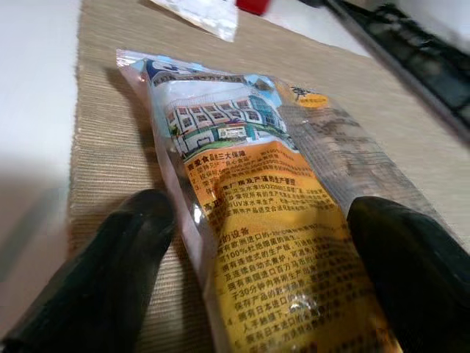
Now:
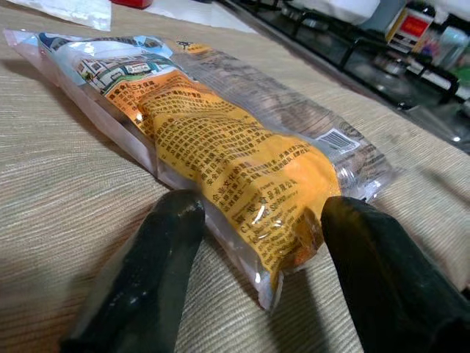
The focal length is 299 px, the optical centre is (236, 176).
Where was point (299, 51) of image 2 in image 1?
[411, 84]
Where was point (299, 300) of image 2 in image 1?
out of view
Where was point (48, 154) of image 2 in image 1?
hidden
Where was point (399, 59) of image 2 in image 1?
out of view
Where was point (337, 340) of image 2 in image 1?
out of view
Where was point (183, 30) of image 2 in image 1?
[301, 47]
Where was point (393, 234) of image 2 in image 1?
on the gripper
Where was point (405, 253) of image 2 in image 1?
on the gripper
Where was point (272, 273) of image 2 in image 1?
out of view
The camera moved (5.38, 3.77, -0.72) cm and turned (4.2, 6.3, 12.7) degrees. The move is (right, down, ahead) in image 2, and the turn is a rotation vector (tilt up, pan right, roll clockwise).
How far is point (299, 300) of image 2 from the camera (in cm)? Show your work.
Match in image 1: out of view, so can't triangulate
Estimated depth ≈ 9.3 cm
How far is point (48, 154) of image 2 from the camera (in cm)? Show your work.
Match in image 1: hidden, so can't triangulate
Estimated depth ≈ 10.9 cm
